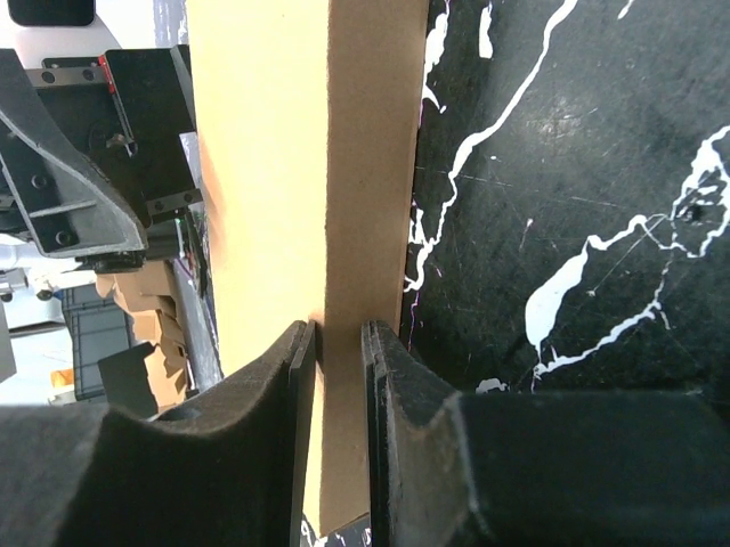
### Distance of the brown cardboard blank near (308, 113) from the gripper fingertips? Tell me briefly.
68 mm.

